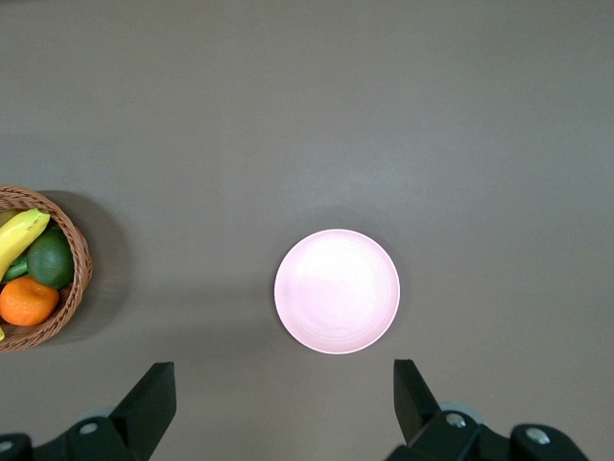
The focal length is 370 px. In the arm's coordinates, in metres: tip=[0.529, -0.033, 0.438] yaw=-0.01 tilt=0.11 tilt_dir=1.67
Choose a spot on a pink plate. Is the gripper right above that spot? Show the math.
Pink plate: pixel (337, 290)
Spot straight below the gripper: (304, 268)
Gap right in the picture ≈ 0.052 m
Gap up in the picture ≈ -0.036 m
Picture right, in the arm's axes = (cos(yaw), sin(yaw)) = (cos(-0.01), sin(-0.01)) = (1.000, -0.010)
Picture up, in the arm's axes = (-sin(yaw), cos(yaw)) = (0.010, 1.000)
Move = gap right · picture right + gap up · picture up = 0.052 · (1.000, -0.010) + (-0.036) · (0.010, 1.000) = (0.052, -0.037) m
Target = tip + move = (0.529, -0.033) + (0.052, -0.037) = (0.581, -0.070) m
Distance to move = √(0.052² + (-0.037)²) = 0.064 m
Lined up (within 0.02 m)? 0.064 ≥ 0.02, so no
